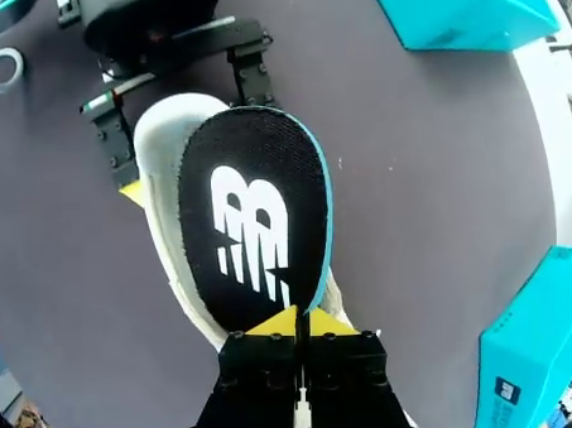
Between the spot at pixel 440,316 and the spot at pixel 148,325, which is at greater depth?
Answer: The spot at pixel 440,316
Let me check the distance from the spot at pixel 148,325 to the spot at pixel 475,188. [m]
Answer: 0.393 meters
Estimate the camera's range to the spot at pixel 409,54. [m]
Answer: 0.245 meters
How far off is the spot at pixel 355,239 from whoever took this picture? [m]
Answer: 0.239 meters
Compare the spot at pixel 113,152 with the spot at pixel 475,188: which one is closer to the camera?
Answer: The spot at pixel 113,152
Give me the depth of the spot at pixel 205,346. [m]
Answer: 0.214 meters
